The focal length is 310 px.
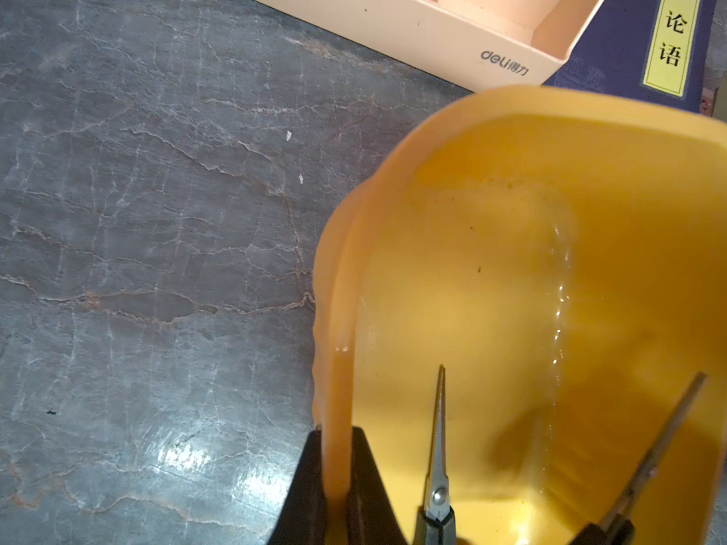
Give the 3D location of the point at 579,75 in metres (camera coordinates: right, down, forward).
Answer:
(0.160, -0.139, 0.245)

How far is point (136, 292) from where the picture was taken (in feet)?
0.560

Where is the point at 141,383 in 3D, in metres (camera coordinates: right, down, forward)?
(-0.129, 0.060, 0.166)

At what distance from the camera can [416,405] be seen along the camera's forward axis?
0.530 ft

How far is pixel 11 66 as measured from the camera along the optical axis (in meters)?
0.168

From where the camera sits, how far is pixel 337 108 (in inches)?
8.31

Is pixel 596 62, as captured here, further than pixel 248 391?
Yes

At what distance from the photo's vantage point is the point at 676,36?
0.865 ft

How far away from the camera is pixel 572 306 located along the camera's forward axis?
181 millimetres

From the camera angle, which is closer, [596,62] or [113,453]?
[113,453]

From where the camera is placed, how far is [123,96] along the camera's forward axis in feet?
0.594

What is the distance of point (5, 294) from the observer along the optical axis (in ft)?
0.509

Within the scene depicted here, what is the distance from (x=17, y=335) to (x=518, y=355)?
281 millimetres

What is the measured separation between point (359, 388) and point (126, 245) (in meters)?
0.158

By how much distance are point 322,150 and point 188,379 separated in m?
0.160

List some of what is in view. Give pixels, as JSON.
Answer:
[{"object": "storage box", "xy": [610, 165]}]

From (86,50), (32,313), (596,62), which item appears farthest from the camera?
(596,62)
